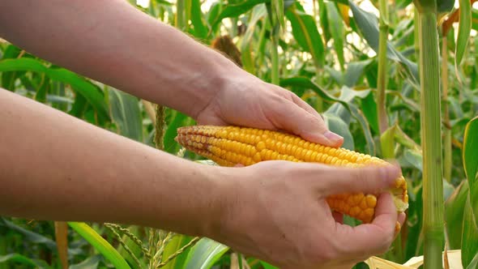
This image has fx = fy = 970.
### How far from the camera would you say the corn cob at 291,151 is?
A) 15.7 inches B) 30.8 inches
B)

### What's the physical length of the corn cob at 291,151?
A) 7.7 inches B) 4.6 inches
A)

